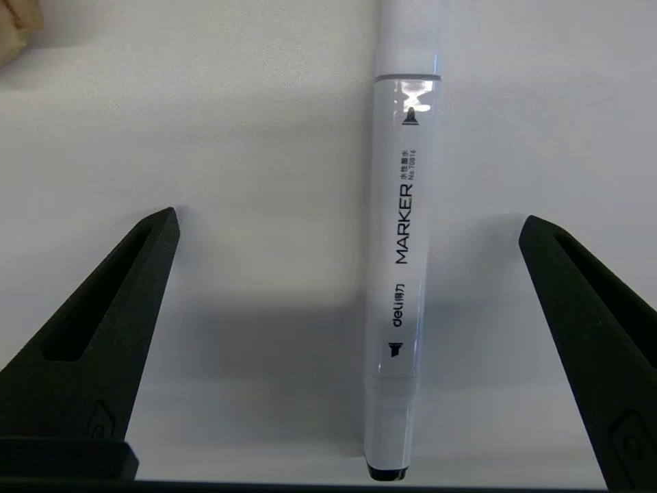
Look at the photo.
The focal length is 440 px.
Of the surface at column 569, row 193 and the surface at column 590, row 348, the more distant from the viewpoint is the surface at column 569, row 193.
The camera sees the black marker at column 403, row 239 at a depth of 5 in.
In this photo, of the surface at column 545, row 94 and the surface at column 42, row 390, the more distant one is the surface at column 545, row 94.
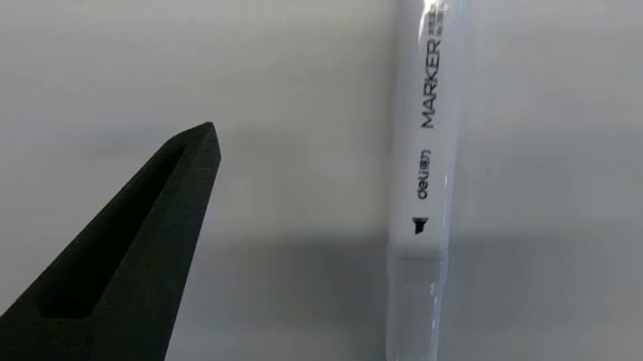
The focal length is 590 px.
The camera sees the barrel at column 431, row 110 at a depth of 5 in.
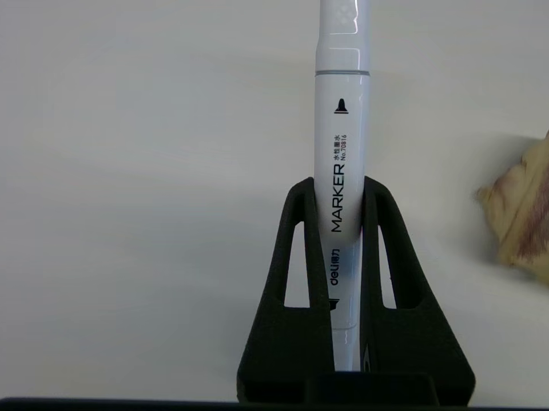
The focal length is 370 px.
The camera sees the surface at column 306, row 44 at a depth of 7 in.
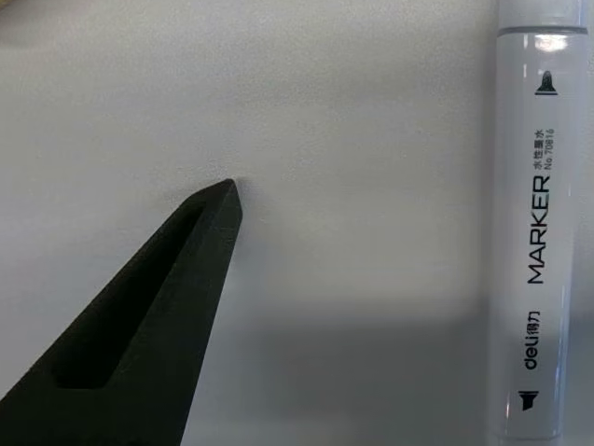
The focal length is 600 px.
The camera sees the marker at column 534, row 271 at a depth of 4 in.
